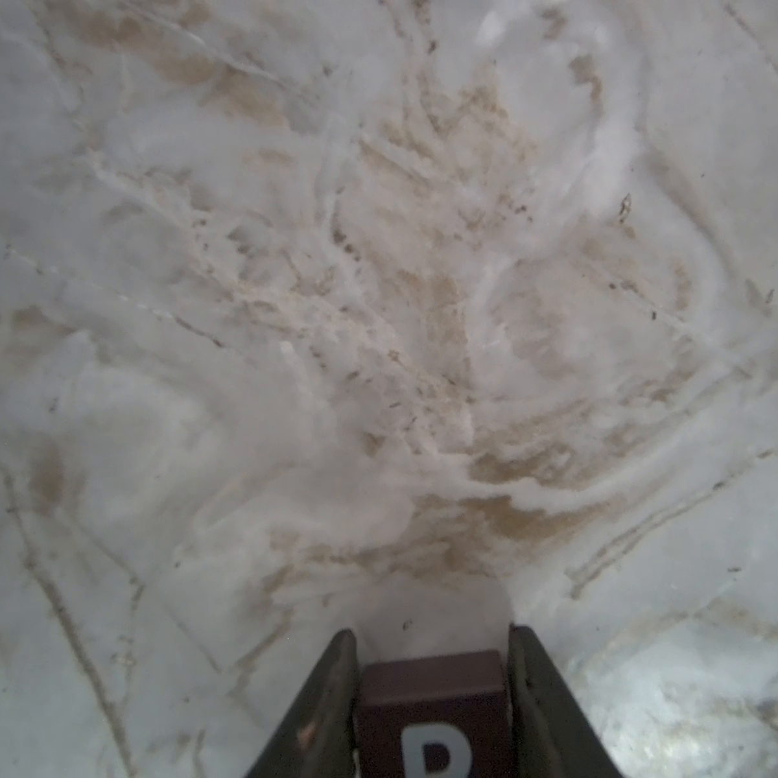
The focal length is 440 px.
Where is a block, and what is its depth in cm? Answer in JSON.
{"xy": [430, 706], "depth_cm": 8.2}
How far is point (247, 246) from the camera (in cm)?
10.1
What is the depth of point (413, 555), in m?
0.097
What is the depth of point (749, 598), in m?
0.096
